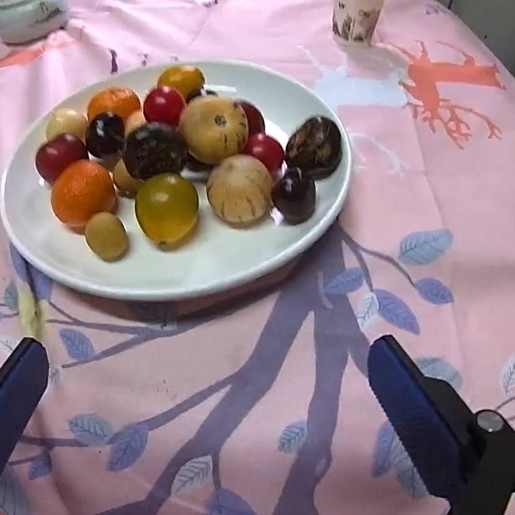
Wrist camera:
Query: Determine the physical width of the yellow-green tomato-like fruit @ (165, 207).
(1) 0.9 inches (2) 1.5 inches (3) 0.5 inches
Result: (2) 1.5 inches
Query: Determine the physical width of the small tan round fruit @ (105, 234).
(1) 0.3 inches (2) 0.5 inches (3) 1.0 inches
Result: (3) 1.0 inches
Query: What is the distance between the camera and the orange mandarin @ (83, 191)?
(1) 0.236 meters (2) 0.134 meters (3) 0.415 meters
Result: (1) 0.236 meters
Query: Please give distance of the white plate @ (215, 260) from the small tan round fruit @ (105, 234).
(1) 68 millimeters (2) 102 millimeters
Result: (1) 68 millimeters
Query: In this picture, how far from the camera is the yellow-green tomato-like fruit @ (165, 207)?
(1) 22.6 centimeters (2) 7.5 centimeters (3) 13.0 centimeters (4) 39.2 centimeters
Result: (1) 22.6 centimeters
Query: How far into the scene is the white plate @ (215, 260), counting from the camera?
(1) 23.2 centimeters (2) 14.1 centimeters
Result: (1) 23.2 centimeters
